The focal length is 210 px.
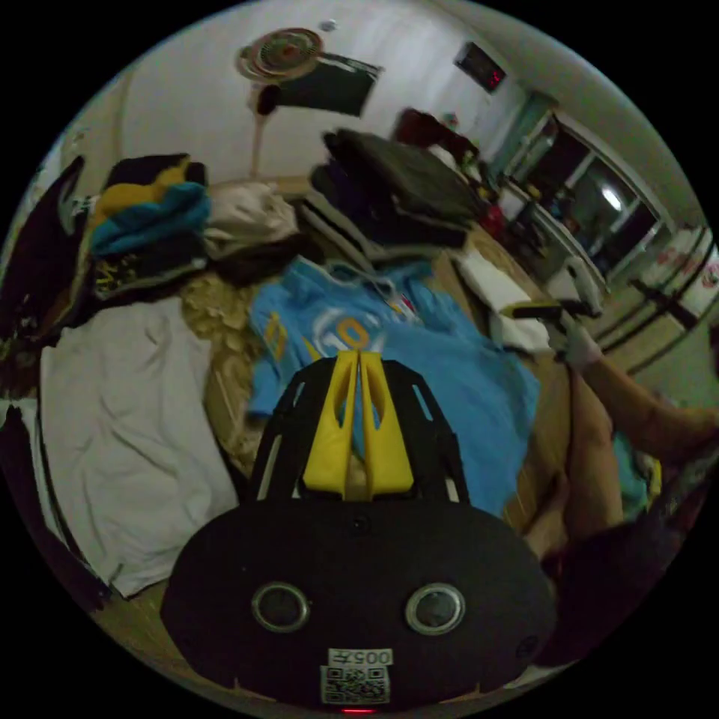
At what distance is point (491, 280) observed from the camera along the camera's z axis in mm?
628

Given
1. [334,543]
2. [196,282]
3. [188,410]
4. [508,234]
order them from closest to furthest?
[334,543]
[188,410]
[196,282]
[508,234]

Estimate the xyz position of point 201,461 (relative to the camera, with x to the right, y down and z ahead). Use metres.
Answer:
(-0.186, 0.112, 0.185)

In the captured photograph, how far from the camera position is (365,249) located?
0.451 metres

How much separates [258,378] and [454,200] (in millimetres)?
569

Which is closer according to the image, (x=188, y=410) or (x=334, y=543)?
(x=334, y=543)

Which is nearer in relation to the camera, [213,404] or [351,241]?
[213,404]

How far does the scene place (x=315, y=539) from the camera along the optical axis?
4.3 centimetres

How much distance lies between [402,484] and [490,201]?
3.691 meters

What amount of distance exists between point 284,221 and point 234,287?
19.2 cm

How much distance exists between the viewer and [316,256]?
1.502 feet

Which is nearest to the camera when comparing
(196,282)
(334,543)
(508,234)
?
(334,543)

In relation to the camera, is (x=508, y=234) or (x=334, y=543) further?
(x=508, y=234)

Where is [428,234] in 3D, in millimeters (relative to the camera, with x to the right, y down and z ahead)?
(157, -312, 436)

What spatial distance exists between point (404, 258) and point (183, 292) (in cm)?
54.0

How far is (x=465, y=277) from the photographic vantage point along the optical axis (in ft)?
2.062

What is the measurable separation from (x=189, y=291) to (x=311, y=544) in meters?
0.514

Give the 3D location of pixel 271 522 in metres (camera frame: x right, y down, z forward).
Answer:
(-0.025, 0.043, 0.045)

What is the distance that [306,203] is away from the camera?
0.542 metres

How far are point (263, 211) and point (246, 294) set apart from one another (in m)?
0.191

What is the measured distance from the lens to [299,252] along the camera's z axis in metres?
0.433

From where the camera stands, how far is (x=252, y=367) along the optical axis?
33.2 cm

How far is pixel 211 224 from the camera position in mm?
323
